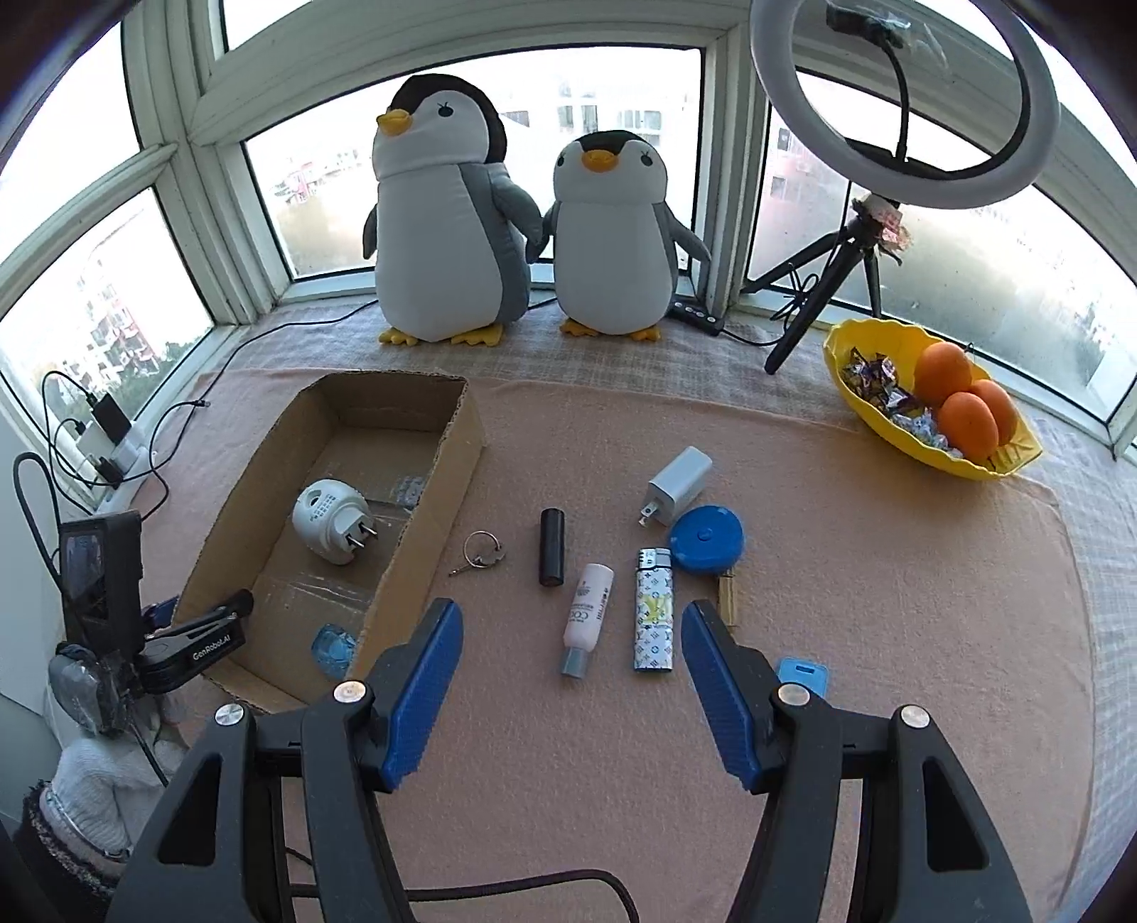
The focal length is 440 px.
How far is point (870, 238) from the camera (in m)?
0.284
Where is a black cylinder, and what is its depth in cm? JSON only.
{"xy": [551, 545], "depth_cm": 28.5}
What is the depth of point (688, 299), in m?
0.464
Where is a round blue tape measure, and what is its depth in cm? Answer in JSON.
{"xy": [708, 538], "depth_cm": 27.4}
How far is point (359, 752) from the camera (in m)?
0.061
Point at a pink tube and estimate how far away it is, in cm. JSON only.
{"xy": [588, 611], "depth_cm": 25.3}
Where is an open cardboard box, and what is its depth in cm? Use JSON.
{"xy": [466, 434], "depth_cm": 30.7}
